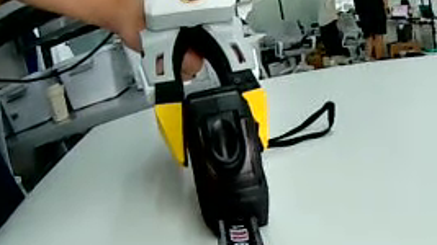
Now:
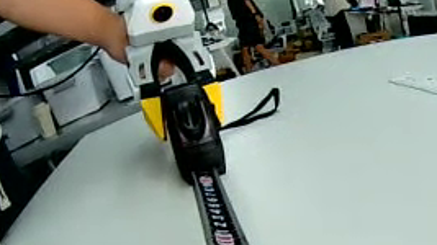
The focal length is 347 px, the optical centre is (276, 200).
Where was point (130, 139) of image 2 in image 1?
[143, 141]
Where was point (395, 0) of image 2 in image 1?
[429, 12]
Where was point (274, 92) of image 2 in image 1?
[328, 106]
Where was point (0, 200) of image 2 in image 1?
out of view
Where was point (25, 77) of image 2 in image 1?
[46, 55]
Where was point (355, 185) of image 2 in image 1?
out of view
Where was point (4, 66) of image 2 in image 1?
[23, 41]
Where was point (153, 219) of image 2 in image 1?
out of view
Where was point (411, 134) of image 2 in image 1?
out of view
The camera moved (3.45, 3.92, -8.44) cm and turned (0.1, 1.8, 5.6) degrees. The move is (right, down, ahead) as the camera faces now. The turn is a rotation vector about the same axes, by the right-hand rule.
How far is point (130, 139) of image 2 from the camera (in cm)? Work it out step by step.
Match in image 1: (143, 141)
Lens distortion: too large to triangulate
Depth by eye ≈ 55.5 cm
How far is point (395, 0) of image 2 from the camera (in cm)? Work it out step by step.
Match in image 1: (429, 12)
Lens distortion: too large to triangulate
Depth by eye ≈ 442.0 cm
